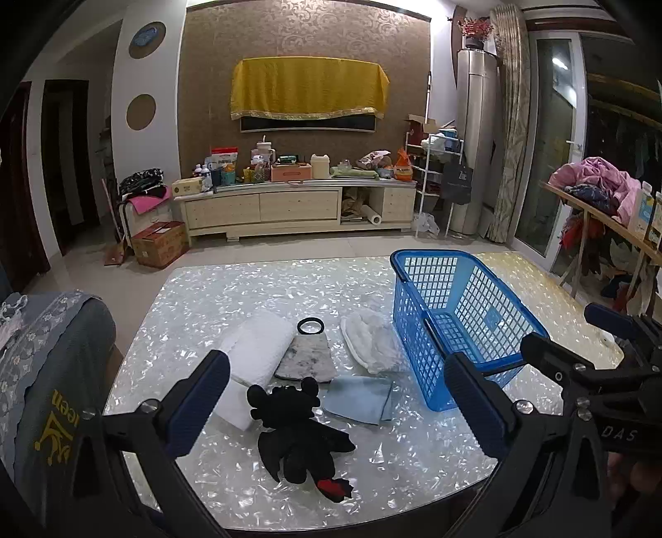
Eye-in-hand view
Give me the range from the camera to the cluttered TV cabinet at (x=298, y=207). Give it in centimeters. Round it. 165 cm.
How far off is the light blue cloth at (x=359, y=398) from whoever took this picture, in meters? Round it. 0.32 m.
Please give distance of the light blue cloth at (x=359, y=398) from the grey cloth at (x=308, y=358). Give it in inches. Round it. 4 in.
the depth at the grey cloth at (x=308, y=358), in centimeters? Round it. 37 cm.
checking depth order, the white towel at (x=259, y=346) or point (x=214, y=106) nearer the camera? The white towel at (x=259, y=346).
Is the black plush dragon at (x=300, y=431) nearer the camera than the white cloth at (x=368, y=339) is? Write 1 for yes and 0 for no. 1
